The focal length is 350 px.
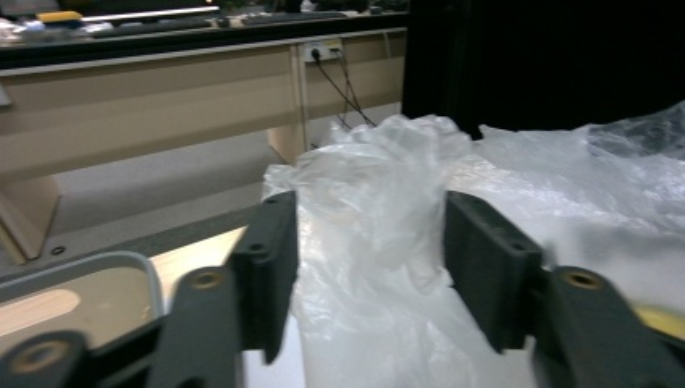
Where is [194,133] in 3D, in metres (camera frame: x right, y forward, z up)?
(-0.615, 1.458, 0.254)

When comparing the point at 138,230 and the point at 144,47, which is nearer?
the point at 144,47

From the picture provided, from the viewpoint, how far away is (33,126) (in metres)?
1.163

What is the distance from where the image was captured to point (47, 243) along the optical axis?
1.487 meters

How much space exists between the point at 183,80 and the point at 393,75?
0.966 metres

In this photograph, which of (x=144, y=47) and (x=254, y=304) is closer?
(x=254, y=304)

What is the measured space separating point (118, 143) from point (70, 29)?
41.6 centimetres

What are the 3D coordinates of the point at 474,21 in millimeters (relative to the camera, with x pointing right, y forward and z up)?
(449, 1186, 587)

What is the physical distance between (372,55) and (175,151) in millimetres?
1410

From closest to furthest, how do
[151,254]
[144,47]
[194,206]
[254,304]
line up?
[254,304], [144,47], [151,254], [194,206]

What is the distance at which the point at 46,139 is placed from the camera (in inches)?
47.24

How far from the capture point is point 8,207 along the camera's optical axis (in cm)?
128.3

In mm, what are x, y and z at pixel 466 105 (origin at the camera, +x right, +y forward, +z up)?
(478, 1351, 342)

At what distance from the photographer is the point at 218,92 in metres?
1.419

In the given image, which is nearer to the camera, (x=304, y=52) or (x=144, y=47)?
(x=144, y=47)

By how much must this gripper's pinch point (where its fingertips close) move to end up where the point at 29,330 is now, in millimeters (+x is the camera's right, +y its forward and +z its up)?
(-223, 125, -86)

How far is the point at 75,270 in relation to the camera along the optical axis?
23.4 centimetres

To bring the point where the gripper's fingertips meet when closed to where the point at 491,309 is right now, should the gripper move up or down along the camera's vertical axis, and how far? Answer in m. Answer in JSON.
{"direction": "down", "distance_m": 0.019}

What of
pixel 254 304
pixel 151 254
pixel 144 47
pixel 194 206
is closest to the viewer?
pixel 254 304

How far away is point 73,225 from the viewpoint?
1.594 metres

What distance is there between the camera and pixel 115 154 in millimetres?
1342

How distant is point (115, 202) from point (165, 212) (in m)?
0.306

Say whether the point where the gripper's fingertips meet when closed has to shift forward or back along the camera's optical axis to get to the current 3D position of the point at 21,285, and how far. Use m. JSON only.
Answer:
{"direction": "forward", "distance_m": 0.110}

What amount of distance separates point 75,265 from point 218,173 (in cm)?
183.7

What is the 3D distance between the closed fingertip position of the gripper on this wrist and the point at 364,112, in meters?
1.713

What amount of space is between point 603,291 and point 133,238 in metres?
1.740

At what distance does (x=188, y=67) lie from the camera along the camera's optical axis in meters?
1.306
